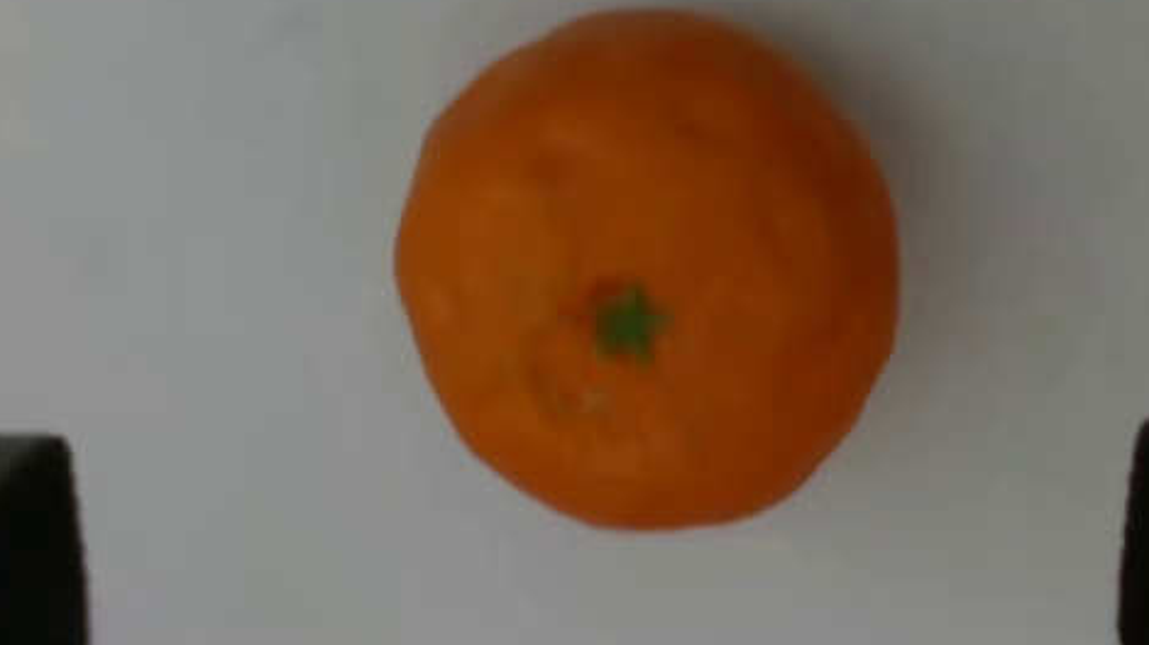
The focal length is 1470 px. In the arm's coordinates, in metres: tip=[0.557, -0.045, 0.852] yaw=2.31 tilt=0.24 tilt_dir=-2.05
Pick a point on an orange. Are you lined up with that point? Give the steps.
Orange: pixel (646, 260)
Going straight down, the gripper lands at: (633, 280)
Error right in the image ≈ 0.001 m
Error up in the image ≈ 0.003 m
Image right, in the arm's axes = (cos(yaw), sin(yaw)) = (cos(2.31), sin(2.31)) = (-0.674, 0.739)
Image up, in the arm's axes = (-sin(yaw), cos(yaw)) = (-0.739, -0.674)
Move = error right * image right + error up * image up = 0.001 * (-0.674, 0.739) + 0.003 * (-0.739, -0.674) = (-0.003, -0.001) m
Target = tip + move = (0.557, -0.045) + (-0.003, -0.001) = (0.554, -0.046) m
Length of the move = sqrt((-0.003)^2 + (-0.001)^2) = 0.003 m
Lined up (within 0.02 m)? 0.003 < 0.02, so yes
